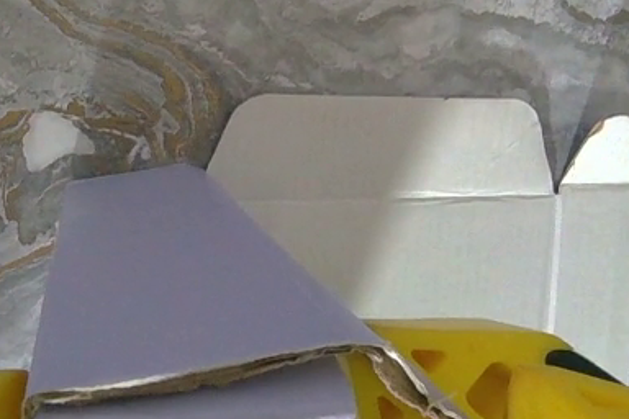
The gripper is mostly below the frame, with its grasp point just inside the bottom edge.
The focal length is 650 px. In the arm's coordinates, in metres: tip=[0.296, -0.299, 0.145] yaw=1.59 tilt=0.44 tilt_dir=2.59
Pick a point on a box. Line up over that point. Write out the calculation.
Box: pixel (174, 277)
Going straight down, the gripper lands at: (271, 406)
Gap right in the image ≈ -0.012 m
Gap up in the image ≈ 0.015 m
Image right, in the arm's axes = (cos(yaw), sin(yaw)) = (cos(1.59), sin(1.59)) = (-0.019, 1.000)
Image up, in the arm's axes = (-sin(yaw), cos(yaw)) = (-1.000, -0.019)
Move = gap right × image right + gap up × image up = -0.012 × (-0.019, 1.000) + 0.015 × (-1.000, -0.019) = (-0.015, -0.012) m
Target = tip + move = (0.296, -0.299) + (-0.015, -0.012) = (0.281, -0.311) m
Distance to move = √((-0.015)² + (-0.012)²) = 0.019 m
Lined up already (within 0.02 m)? 0.019 < 0.02, so yes
